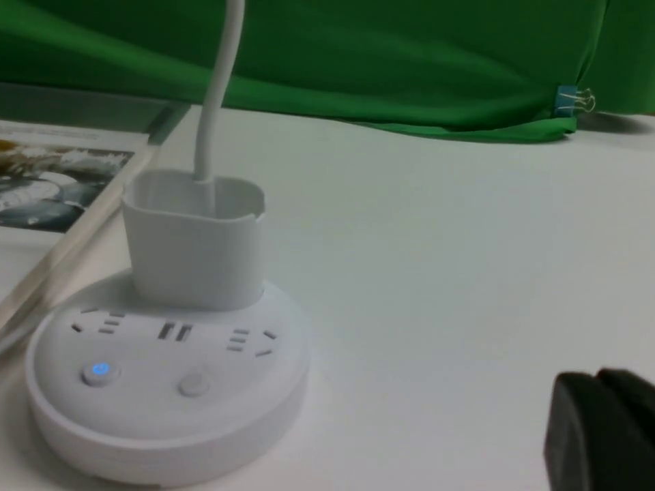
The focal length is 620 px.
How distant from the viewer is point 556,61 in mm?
545

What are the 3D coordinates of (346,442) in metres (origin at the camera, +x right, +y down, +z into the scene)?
(0.009, 0.095, 0.295)

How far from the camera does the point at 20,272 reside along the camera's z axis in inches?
13.13

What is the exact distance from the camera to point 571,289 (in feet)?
1.327

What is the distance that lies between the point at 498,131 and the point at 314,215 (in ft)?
0.750

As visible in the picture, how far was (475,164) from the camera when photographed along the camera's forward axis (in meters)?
0.554

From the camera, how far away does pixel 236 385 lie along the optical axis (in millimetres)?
286

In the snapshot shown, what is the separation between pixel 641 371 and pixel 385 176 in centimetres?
25.8

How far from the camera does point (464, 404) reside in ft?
1.043

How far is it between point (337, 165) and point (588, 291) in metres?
0.236

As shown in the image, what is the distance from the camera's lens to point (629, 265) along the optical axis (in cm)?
43.1

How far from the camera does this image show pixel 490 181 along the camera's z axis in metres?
0.529

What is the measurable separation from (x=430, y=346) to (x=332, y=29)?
32.0cm

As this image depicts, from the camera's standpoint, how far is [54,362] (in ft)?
0.964

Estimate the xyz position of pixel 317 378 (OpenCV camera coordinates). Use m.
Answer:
(-0.005, 0.071, 0.329)

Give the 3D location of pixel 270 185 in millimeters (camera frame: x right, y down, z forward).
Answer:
(-46, -48, 502)

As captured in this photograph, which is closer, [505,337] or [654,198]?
[505,337]

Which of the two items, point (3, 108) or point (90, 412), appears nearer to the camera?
point (90, 412)

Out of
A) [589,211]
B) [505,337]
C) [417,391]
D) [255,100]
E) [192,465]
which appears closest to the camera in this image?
[192,465]

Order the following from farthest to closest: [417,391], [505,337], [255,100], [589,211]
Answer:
[255,100] > [589,211] > [505,337] > [417,391]

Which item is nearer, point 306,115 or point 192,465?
point 192,465

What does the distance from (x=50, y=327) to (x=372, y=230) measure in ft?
0.740

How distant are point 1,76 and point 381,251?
1.490 feet
